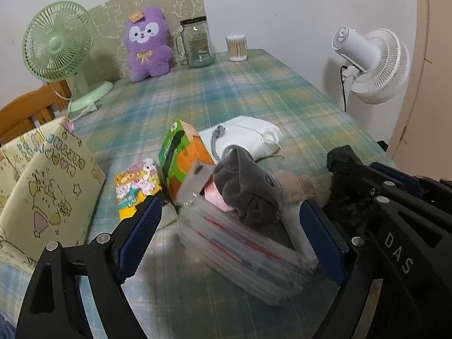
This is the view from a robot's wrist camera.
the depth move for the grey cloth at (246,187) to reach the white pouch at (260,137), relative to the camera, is farther
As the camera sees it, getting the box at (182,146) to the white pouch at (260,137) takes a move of 0.072 metres to the right, 0.009 metres up and 0.030 metres forward.
